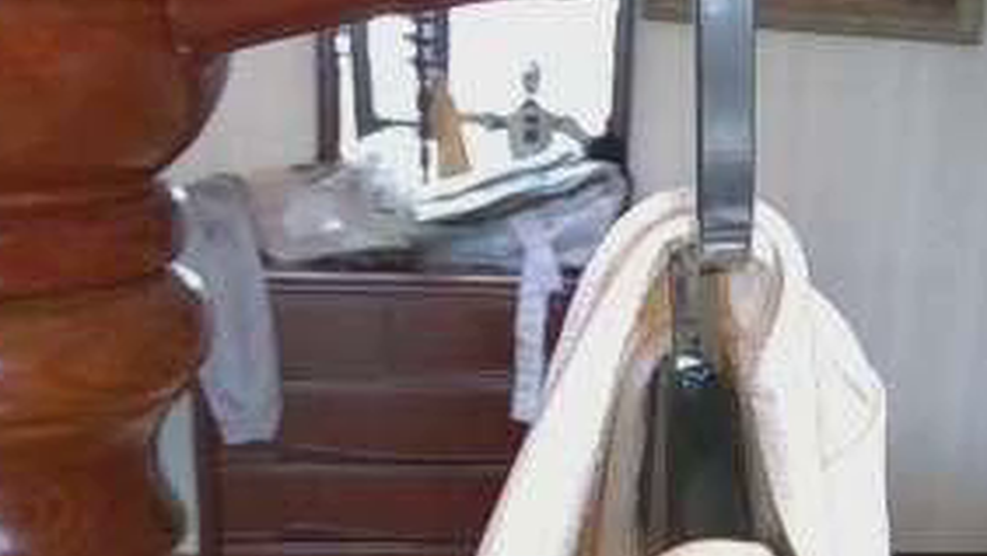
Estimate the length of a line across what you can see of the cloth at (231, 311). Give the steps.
True size ≈ 54.8 cm
Edges: (213, 176), (249, 443)
Size in pixels = √((249 − 213)² + (443 − 176)²) = 269 px
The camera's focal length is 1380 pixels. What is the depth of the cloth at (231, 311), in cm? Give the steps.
Depth = focal length × true size / size in pixels = 1380 × 54.8 / 269 = 281.1 cm
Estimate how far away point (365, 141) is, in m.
3.09
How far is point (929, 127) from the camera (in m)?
3.34
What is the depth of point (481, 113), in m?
3.13
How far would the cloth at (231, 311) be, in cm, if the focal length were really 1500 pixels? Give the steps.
Depth = focal length × true size / size in pixels = 1500 × 54.8 / 269 = 305.6 cm
